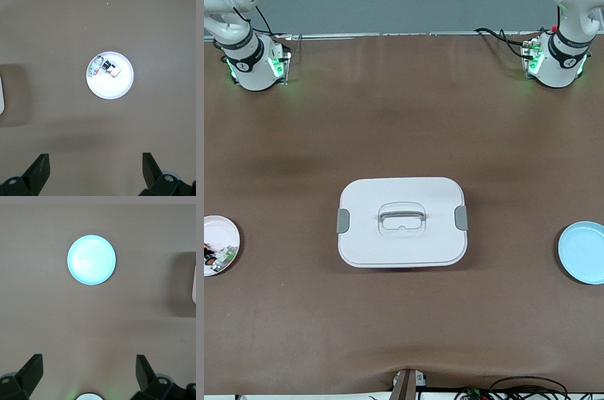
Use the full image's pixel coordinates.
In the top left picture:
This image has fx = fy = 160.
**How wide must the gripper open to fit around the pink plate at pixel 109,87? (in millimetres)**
185 millimetres.

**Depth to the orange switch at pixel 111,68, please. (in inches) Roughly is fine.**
24 inches.

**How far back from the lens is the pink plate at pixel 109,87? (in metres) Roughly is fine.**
0.63 metres.

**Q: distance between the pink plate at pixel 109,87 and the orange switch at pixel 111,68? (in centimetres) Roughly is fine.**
8 centimetres.

